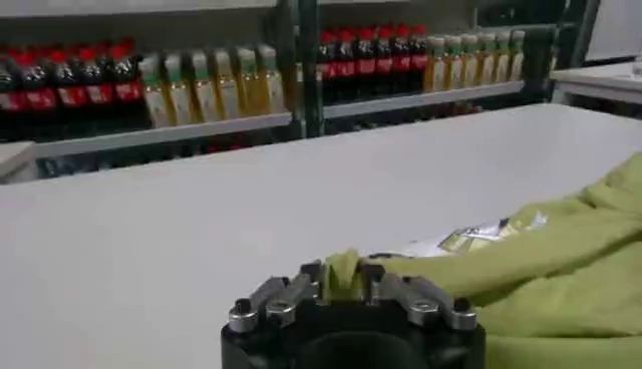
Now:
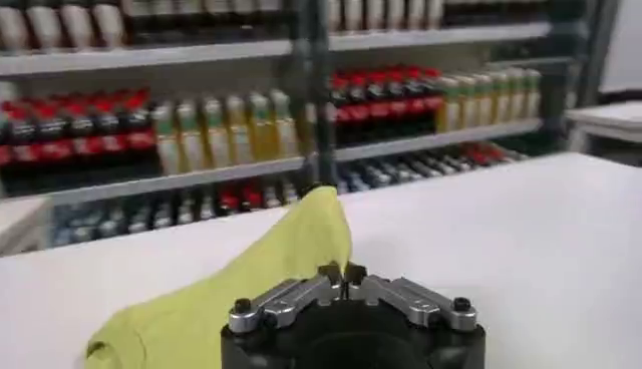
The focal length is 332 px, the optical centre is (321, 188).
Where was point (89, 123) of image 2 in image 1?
[73, 73]
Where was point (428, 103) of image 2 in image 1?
[415, 62]
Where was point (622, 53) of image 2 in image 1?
[609, 20]
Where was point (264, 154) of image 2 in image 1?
[252, 110]
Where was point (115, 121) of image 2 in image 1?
[100, 71]
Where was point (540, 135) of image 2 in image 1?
[524, 98]
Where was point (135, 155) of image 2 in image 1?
[122, 108]
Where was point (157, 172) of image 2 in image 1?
[145, 126]
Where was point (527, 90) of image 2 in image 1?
[511, 52]
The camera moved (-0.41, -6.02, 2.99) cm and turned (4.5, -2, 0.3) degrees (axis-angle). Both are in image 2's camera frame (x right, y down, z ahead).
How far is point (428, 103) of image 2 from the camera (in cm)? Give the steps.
In image 1: (415, 62)
Lens distortion: small
Without the rotation = (415, 62) rotated by (-4.5, 2, -0.3) degrees = (424, 89)
Parallax in y = 89 - 103 = -14 px
Pixels from centre = 89 - 188 = -99 px
Depth = (focal length * move down - pixels from centre * move ahead) / parallax = (332 * (-6.02) - (-99) * 2.99) / (-14) = (-1998.64 - (-296.01)) / (-14) = -1702.63 / (-14) = 121.6 cm
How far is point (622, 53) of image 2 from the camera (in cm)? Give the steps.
In image 1: (609, 20)
Lens distortion: small
Without the rotation = (609, 20) rotated by (-4.5, 2, -0.3) degrees = (618, 45)
Parallax in y = 45 - 53 = -8 px, too small to triangulate
Estimated depth ~ 218.9 cm
